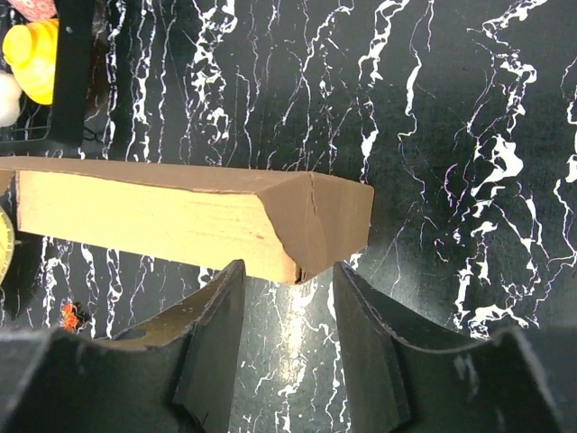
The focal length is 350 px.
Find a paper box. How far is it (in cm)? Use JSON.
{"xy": [293, 223], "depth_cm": 17.4}
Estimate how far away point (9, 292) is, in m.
0.596
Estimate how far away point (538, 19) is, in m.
0.304
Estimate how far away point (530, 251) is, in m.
0.306
